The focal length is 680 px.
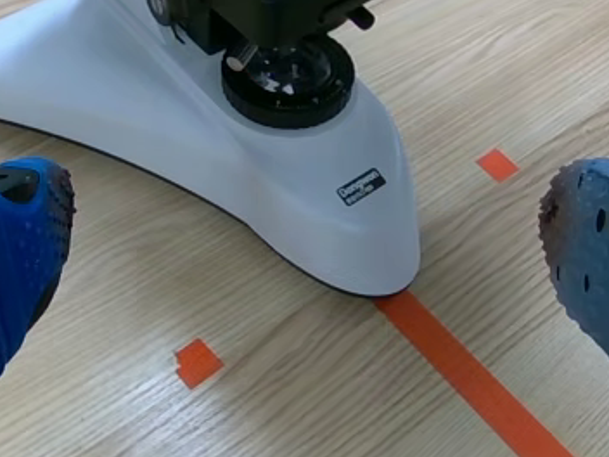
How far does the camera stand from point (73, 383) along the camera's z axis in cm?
31.2

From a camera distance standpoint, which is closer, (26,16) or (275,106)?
(275,106)

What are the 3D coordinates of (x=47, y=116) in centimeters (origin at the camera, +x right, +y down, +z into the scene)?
(-14.5, -6.3, 37.1)

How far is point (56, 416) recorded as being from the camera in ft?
0.993

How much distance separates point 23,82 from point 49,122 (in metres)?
0.026

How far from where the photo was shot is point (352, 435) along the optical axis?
308 mm

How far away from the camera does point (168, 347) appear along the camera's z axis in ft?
1.072

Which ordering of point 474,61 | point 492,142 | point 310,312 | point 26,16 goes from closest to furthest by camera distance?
point 310,312, point 26,16, point 492,142, point 474,61

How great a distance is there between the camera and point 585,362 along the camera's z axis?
0.339 meters

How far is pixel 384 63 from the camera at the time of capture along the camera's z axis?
0.463 metres

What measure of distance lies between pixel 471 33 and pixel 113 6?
0.264m

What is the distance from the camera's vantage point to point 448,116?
0.435 m

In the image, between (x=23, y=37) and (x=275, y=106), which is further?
(x=23, y=37)

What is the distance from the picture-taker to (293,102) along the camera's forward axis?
1.027 ft

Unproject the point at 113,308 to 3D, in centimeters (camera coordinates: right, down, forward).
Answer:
(-9.6, 4.0, 33.6)

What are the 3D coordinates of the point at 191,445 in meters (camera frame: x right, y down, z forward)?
(-0.050, 0.095, 0.300)

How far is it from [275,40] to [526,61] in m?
0.311

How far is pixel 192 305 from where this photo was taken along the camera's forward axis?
0.340 meters

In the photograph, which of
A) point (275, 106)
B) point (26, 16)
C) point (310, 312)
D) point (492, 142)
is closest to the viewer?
point (275, 106)

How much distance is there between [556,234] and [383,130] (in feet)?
0.725

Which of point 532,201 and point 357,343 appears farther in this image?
point 532,201

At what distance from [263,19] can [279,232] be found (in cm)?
14.2

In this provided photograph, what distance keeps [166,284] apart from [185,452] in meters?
0.087
